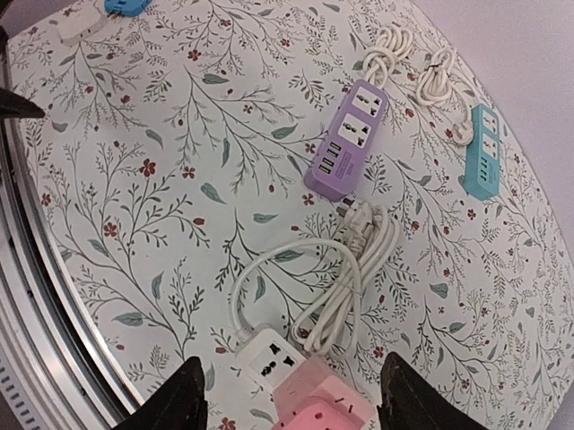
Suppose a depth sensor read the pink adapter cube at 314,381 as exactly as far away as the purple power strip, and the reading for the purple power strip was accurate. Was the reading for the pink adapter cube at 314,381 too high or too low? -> too high
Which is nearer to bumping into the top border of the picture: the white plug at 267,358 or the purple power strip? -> the purple power strip
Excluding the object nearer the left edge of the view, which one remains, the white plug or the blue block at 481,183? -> the blue block
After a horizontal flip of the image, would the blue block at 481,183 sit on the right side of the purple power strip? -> no
